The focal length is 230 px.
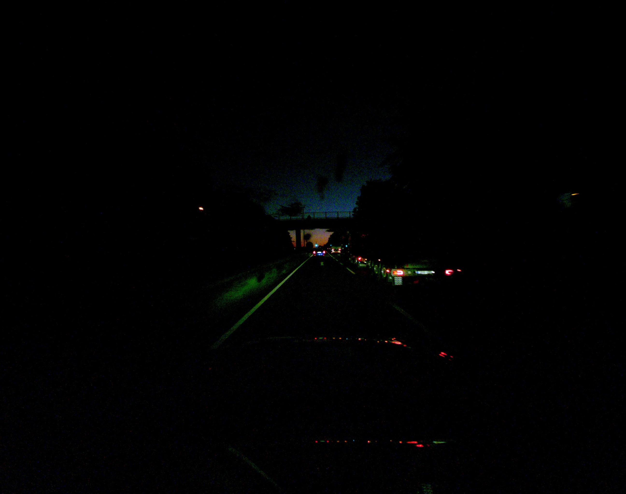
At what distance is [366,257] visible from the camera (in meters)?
12.6

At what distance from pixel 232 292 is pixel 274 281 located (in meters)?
4.33

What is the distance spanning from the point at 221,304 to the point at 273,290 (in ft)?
10.5

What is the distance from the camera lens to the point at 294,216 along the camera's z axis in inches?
1408

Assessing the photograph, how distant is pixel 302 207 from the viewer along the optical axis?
181ft

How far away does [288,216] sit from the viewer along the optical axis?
3592 centimetres

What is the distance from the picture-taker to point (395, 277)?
309 inches

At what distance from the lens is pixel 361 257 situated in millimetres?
14536

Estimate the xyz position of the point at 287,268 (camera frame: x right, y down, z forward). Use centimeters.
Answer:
(-191, 143, 1500)

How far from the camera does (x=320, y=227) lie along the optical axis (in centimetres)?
3967

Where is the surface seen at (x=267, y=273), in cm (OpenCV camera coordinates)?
(-186, 102, 878)

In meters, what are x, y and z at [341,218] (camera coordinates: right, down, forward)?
(3.65, -4.09, 35.35)

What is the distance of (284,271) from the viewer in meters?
13.6

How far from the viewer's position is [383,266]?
9050 mm
